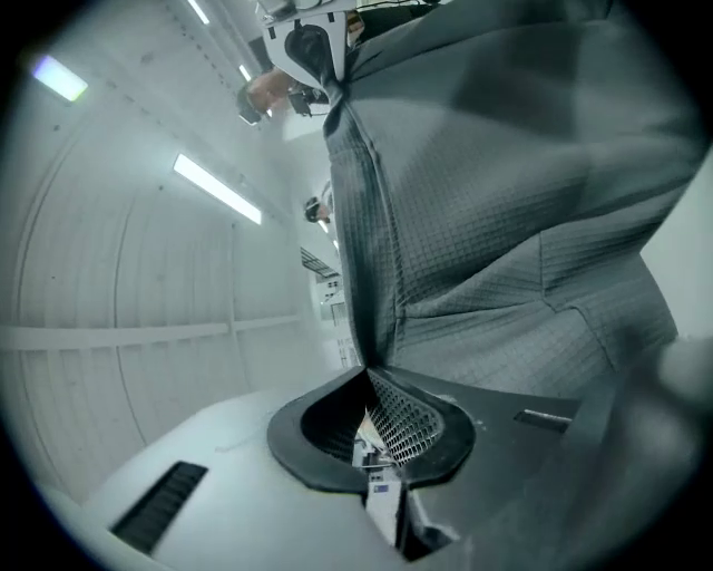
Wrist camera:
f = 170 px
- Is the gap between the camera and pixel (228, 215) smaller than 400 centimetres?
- Yes
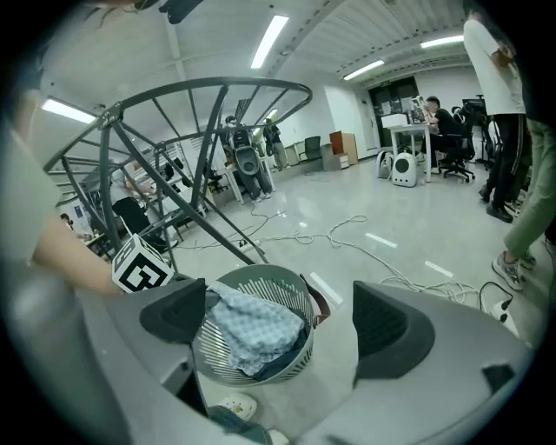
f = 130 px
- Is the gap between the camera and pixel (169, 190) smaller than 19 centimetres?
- No
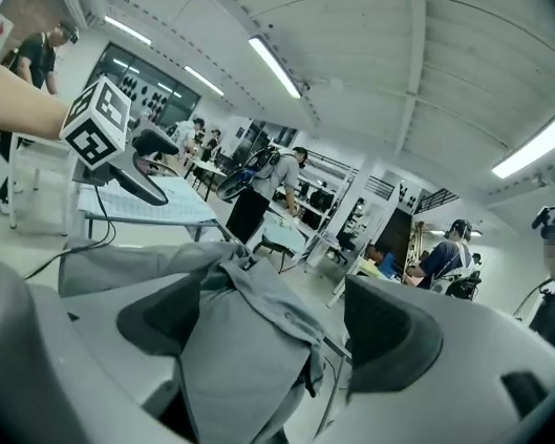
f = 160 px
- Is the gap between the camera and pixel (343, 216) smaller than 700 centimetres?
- Yes
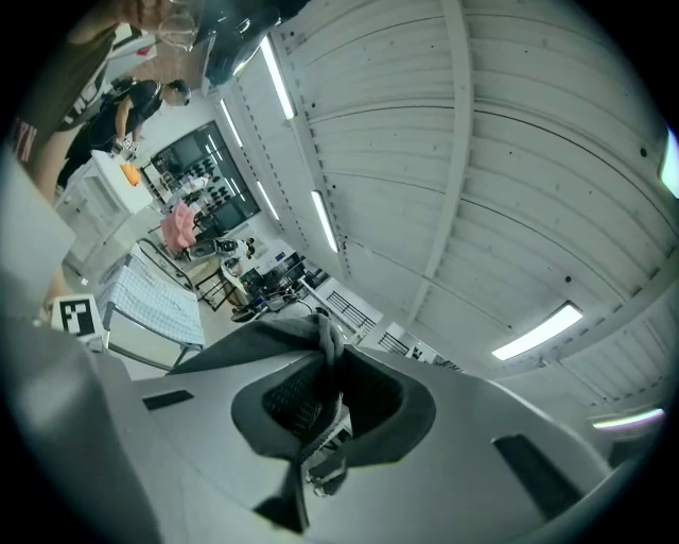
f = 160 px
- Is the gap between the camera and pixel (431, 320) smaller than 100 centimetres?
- No
